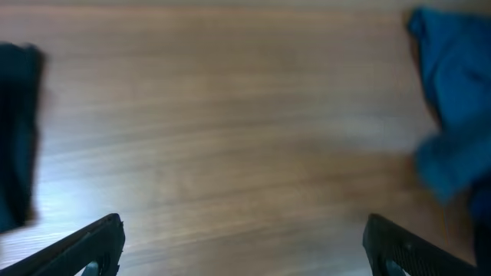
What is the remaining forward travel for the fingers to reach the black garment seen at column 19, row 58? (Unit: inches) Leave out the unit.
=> 11.0
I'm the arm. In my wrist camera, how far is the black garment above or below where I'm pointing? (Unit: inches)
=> up: 0.9
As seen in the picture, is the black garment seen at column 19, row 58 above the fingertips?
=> yes
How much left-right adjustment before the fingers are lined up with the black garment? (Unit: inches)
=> left: 12.2
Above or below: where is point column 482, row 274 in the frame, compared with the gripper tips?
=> below
